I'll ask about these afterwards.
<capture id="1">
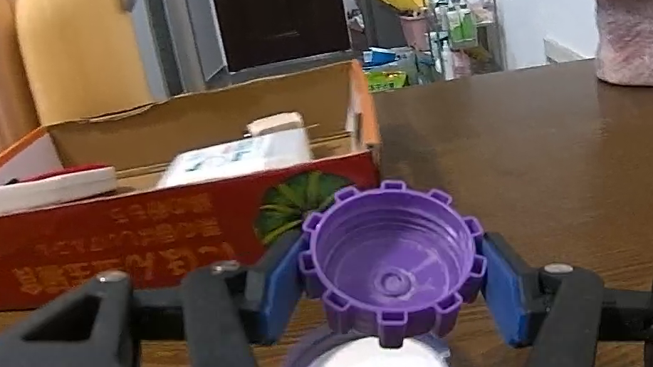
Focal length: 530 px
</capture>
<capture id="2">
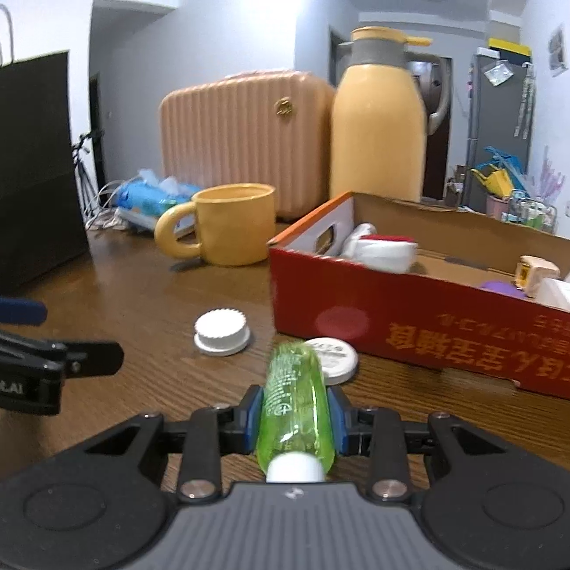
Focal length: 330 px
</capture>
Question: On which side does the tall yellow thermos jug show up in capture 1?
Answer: left

